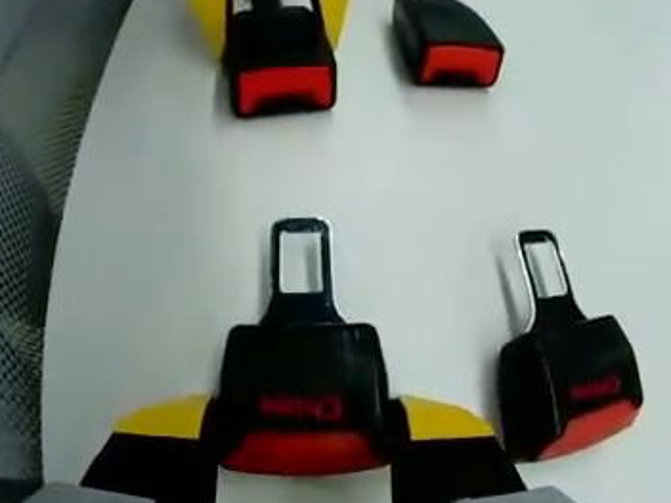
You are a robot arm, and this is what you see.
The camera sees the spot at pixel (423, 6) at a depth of 0.203 m.
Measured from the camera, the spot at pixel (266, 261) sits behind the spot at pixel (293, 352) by 0.039 m.
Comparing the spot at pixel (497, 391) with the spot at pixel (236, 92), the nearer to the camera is the spot at pixel (497, 391).
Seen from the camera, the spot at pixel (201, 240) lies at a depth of 0.161 m.
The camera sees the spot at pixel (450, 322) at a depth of 0.154 m.
